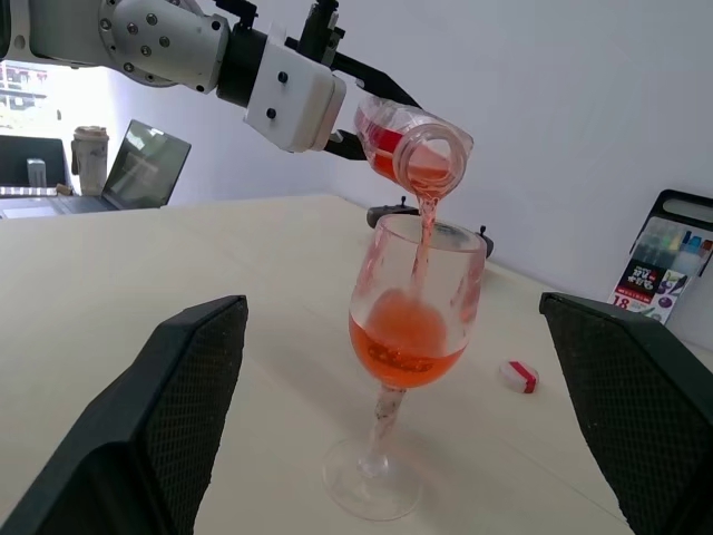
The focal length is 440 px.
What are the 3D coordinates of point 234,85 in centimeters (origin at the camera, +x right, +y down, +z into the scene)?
(-7.2, -11.3, 27.2)

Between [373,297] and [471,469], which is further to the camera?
[471,469]

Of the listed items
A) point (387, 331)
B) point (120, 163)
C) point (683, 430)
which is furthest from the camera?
point (120, 163)

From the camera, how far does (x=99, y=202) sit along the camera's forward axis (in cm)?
106.3

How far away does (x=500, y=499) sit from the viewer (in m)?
0.286

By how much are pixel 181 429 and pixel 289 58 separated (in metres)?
0.207

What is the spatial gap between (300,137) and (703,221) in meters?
0.542

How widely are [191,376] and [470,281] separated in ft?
0.558

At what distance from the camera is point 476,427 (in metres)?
0.348

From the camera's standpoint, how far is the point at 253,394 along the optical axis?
343 millimetres

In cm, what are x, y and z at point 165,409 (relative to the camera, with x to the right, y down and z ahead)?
(-2.6, 2.0, 6.2)

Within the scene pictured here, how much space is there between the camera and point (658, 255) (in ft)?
1.757

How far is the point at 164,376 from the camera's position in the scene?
65mm

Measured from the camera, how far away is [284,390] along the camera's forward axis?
35.1 centimetres

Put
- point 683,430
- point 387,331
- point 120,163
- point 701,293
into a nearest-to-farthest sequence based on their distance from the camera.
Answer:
point 683,430 < point 387,331 < point 701,293 < point 120,163

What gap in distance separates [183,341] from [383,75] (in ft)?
0.893

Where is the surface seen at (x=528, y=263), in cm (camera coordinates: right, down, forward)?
(28.2, -0.5, 69.3)

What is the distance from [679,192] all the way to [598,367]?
60.4 cm

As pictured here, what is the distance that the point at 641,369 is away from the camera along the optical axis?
0.069 metres

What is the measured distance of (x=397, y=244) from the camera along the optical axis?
212mm

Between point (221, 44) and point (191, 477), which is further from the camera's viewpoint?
point (221, 44)

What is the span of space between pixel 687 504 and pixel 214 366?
0.254 ft

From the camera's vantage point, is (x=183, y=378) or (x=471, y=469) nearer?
(x=183, y=378)
